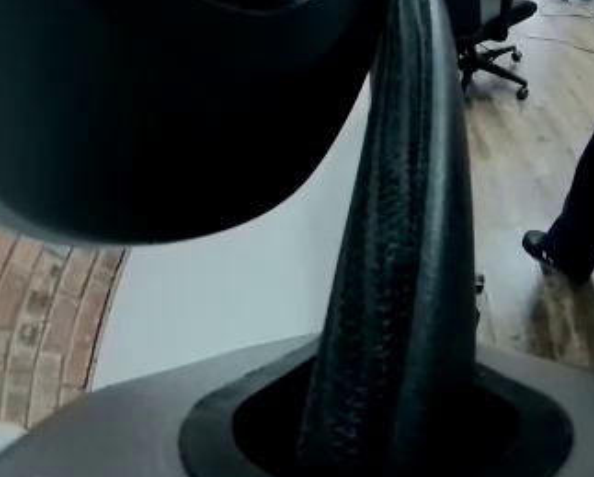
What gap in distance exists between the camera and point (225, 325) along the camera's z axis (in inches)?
16.34

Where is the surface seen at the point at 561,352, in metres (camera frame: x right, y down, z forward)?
(0.806, 0.411, 0.615)

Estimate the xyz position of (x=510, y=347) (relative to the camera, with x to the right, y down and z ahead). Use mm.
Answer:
(671, 389, 724)

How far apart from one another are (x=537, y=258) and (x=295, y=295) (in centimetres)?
93.4

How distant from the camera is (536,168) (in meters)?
0.86

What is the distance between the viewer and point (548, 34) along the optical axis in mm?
1013

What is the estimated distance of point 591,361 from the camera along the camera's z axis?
1.786ft

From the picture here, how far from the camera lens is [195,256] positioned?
525 millimetres

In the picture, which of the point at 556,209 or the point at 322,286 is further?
the point at 556,209

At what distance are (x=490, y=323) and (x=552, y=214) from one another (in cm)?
49.6

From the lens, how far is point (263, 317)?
38.2 cm

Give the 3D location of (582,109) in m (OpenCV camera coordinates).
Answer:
(1.341, -0.592, 0.786)

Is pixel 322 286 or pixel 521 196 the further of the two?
pixel 521 196

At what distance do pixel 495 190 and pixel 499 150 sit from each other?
9.16 inches

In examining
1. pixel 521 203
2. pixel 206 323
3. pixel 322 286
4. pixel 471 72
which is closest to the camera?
pixel 322 286

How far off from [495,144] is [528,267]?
618 millimetres

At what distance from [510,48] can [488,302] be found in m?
1.45

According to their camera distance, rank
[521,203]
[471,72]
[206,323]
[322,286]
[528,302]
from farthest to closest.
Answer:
1. [471,72]
2. [521,203]
3. [528,302]
4. [206,323]
5. [322,286]

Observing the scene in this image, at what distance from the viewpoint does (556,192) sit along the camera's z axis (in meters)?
0.78

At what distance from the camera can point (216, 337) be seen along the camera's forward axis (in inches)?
16.29

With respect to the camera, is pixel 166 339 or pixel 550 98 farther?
pixel 550 98

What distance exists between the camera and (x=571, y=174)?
0.76 meters

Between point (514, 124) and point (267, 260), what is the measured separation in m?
1.34
